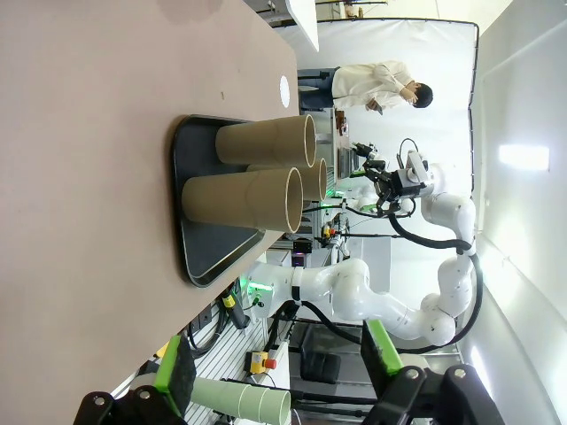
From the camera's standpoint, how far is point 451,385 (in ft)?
0.282

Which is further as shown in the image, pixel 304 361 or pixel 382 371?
pixel 304 361

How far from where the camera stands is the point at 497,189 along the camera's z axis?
2905 millimetres

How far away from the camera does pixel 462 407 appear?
0.251 ft

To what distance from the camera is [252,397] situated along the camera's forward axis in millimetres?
613

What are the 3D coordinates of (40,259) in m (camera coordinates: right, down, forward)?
(-0.205, 0.035, 0.223)

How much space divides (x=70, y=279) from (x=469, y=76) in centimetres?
358.6

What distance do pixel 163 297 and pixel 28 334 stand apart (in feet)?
0.704

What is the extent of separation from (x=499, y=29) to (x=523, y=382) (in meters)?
3.593

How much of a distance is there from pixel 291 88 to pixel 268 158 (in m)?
0.651

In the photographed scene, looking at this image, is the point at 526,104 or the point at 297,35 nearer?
the point at 526,104

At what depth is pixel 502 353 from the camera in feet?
7.990

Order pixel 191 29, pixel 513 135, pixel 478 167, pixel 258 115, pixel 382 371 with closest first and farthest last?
pixel 382 371
pixel 191 29
pixel 258 115
pixel 513 135
pixel 478 167

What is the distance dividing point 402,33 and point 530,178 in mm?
1860

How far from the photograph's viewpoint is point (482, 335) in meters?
2.941

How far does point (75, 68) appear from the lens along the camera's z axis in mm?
241

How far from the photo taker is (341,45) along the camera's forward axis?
285.1 centimetres

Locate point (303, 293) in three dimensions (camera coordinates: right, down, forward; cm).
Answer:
(8.2, 24.0, 102.4)

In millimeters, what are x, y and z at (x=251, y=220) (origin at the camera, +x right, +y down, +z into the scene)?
(-34, 2, 410)

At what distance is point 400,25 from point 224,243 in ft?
10.305

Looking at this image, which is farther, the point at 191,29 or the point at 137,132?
the point at 191,29

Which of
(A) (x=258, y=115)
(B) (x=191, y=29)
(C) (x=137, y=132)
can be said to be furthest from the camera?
(A) (x=258, y=115)

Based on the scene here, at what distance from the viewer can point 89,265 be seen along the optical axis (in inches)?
11.18
